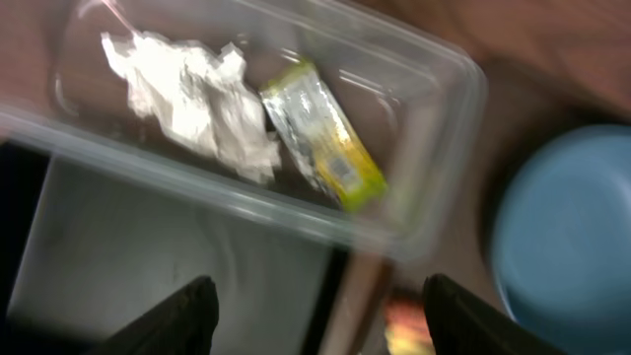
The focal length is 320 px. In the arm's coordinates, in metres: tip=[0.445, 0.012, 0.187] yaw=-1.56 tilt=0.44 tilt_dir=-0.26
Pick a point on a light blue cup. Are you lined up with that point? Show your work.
Light blue cup: pixel (562, 233)
Going straight down, the gripper lands at: (295, 227)
Gap right in the picture ≈ 0.266 m
Gap up in the picture ≈ -0.026 m
Picture right, in the arm's axes = (cos(yaw), sin(yaw)) = (cos(-1.56), sin(-1.56)) = (0.011, -1.000)
Picture up, in the arm's axes = (-sin(yaw), cos(yaw)) = (1.000, 0.011)
Move = gap right · picture right + gap up · picture up = 0.266 · (0.011, -1.000) + (-0.026) · (1.000, 0.011) = (-0.023, -0.266) m
Target = tip + move = (0.445, 0.012) + (-0.023, -0.266) = (0.422, -0.254) m
Length of the move = √((-0.023)² + (-0.266)²) = 0.267 m
Lined up (within 0.02 m)? 0.267 ≥ 0.02, so no
